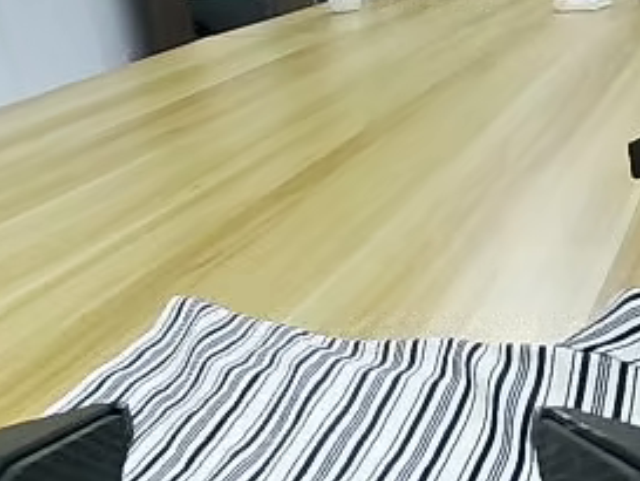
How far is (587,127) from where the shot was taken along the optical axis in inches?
27.66

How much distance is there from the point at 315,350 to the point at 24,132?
65.6 cm

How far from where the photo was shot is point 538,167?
604 mm

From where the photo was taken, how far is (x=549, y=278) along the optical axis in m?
0.421

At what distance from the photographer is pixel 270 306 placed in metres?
0.422

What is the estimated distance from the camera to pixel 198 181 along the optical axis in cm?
65.3

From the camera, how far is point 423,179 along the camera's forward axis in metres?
0.604

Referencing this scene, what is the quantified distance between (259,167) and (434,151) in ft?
0.526

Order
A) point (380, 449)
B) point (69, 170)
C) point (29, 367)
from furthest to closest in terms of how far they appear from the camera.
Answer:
point (69, 170) → point (29, 367) → point (380, 449)

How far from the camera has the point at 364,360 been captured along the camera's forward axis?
0.355 meters

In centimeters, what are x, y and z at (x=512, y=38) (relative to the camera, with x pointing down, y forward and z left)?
(-31.3, 121.2, -30.9)

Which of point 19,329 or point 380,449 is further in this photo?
point 19,329

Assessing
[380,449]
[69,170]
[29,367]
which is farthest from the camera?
[69,170]

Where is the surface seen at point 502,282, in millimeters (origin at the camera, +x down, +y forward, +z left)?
(25, 423, -109)

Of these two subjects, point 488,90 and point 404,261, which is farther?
point 488,90

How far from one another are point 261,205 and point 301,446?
316mm

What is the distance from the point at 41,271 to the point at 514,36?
95.4 centimetres

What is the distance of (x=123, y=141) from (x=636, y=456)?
31.36 inches

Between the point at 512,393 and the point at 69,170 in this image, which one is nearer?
the point at 512,393

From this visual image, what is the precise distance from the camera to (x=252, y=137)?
777mm

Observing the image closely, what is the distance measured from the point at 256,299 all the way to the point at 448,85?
0.578 meters

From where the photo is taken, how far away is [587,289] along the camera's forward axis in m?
0.404

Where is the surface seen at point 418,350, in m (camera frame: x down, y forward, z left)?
(0.055, 0.355, -0.050)
